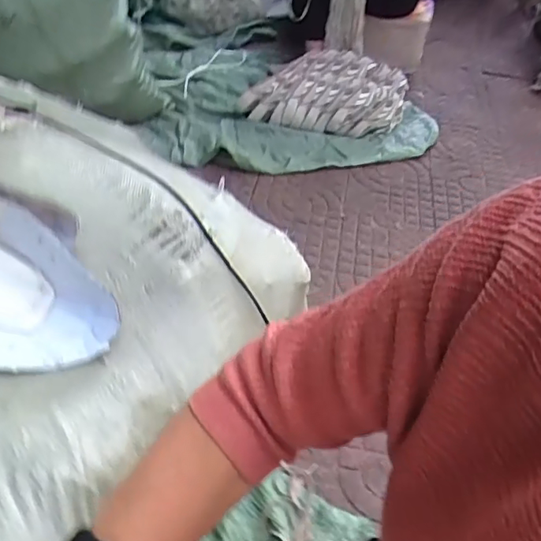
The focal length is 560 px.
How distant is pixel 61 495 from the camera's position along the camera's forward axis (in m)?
0.533

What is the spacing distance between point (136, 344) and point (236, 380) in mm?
319

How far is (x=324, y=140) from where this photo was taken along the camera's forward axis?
5.375ft

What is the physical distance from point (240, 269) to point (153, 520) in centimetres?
47.9

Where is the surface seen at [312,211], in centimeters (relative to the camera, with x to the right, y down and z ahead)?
(11.0, -15.4, 146.2)

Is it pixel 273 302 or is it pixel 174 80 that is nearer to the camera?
pixel 273 302

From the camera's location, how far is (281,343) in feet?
1.193

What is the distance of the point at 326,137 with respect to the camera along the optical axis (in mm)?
1638

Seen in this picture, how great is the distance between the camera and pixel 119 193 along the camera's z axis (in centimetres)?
78.0

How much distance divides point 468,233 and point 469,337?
5.0cm

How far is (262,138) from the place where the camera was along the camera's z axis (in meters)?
1.660

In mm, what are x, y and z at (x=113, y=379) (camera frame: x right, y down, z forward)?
(-177, 124, 634)

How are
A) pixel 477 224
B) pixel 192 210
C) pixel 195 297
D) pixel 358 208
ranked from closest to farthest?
pixel 477 224 → pixel 195 297 → pixel 192 210 → pixel 358 208

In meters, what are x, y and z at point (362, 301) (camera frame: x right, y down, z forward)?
(0.054, 0.018, 0.329)

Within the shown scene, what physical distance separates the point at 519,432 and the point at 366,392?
0.307 feet

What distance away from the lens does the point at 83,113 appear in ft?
3.612

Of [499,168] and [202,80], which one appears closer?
[499,168]

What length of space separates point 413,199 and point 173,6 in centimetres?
116.7

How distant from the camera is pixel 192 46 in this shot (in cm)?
201.6

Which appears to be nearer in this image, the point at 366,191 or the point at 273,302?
the point at 273,302

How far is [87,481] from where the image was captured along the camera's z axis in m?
0.553

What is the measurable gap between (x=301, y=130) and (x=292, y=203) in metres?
0.325

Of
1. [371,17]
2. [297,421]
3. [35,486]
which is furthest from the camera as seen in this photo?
[371,17]
